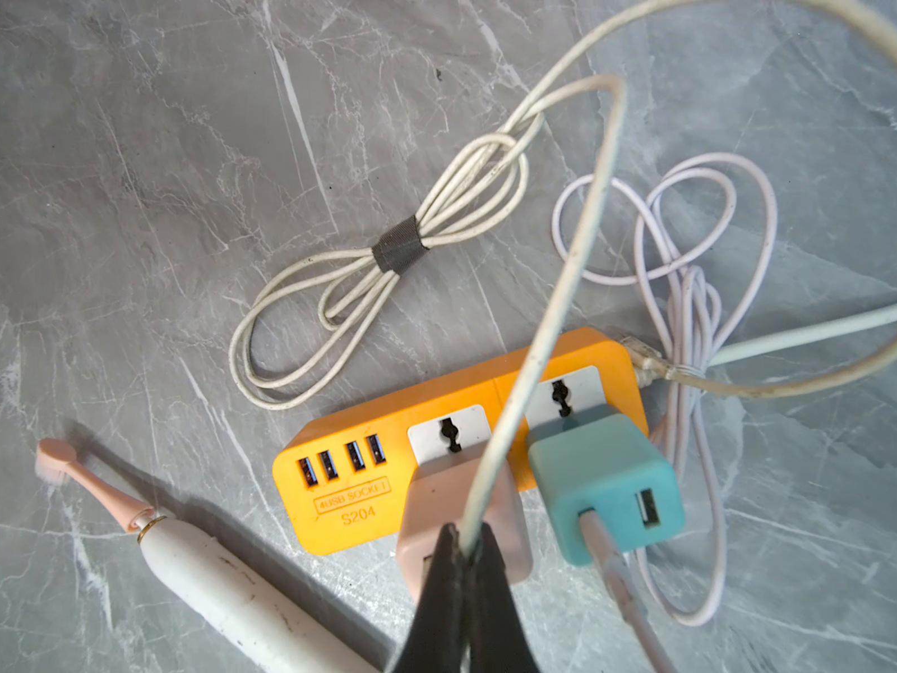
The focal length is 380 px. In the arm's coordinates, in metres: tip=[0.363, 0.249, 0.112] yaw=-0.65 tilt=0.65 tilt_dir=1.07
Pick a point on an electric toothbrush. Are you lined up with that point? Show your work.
Electric toothbrush: pixel (218, 588)
Spot straight below the gripper: (489, 472)
Error right in the image: about -0.128 m
Error up in the image: about -0.050 m
Image right, in the arm's axes = (cos(yaw), sin(yaw)) = (cos(-0.65), sin(-0.65)) = (0.796, -0.605)
Image up, in the arm's axes = (-sin(yaw), cos(yaw)) = (0.605, 0.796)
Move = error right * image right + error up * image up = -0.128 * (0.796, -0.605) + (-0.050) * (0.605, 0.796) = (-0.132, 0.038) m
Goal = tip + move = (0.363, 0.249) + (-0.132, 0.038) = (0.231, 0.287) m
Distance to move = sqrt((-0.132)^2 + 0.038^2) = 0.137 m
Lined up (within 0.02 m)? 0.137 >= 0.02, so no
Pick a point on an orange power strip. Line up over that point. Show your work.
Orange power strip: pixel (359, 494)
Spot straight below the gripper: (489, 472)
Error right in the image: about -0.054 m
Error up in the image: about -0.005 m
Image right, in the arm's axes = (cos(yaw), sin(yaw)) = (cos(-0.65), sin(-0.65)) = (0.796, -0.605)
Image up, in the arm's axes = (-sin(yaw), cos(yaw)) = (0.605, 0.796)
Move = error right * image right + error up * image up = -0.054 * (0.796, -0.605) + (-0.005) * (0.605, 0.796) = (-0.046, 0.029) m
Goal = tip + move = (0.363, 0.249) + (-0.046, 0.029) = (0.317, 0.278) m
Distance to move = sqrt((-0.046)^2 + 0.029^2) = 0.054 m
Lined up before the move (within 0.02 m)? 0.054 >= 0.02, so no
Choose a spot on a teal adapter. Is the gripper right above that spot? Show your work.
Teal adapter: pixel (603, 484)
Spot straight below the gripper: (489, 472)
Error right in the image: about 0.039 m
Error up in the image: about 0.010 m, after correcting for the viewing angle (in raw pixels, the point is below the landing spot)
Image right, in the arm's axes = (cos(yaw), sin(yaw)) = (cos(-0.65), sin(-0.65)) = (0.796, -0.605)
Image up, in the arm's axes = (-sin(yaw), cos(yaw)) = (0.605, 0.796)
Move = error right * image right + error up * image up = 0.039 * (0.796, -0.605) + 0.010 * (0.605, 0.796) = (0.037, -0.016) m
Goal = tip + move = (0.363, 0.249) + (0.037, -0.016) = (0.400, 0.233) m
Distance to move = sqrt(0.037^2 + (-0.016)^2) = 0.040 m
Lined up (within 0.02 m)? 0.040 >= 0.02, so no
